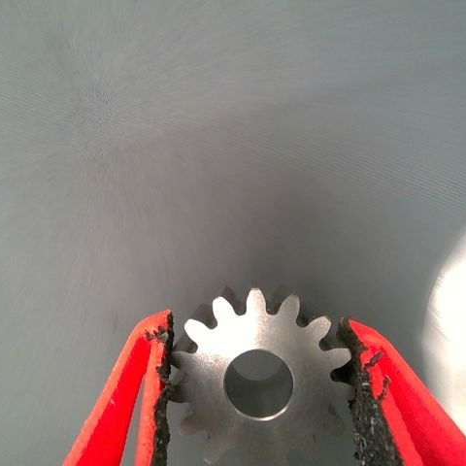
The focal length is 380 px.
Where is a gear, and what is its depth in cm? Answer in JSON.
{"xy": [277, 427], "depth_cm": 8.0}
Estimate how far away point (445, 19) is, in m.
0.154
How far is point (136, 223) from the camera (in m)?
0.158
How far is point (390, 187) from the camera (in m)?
0.157
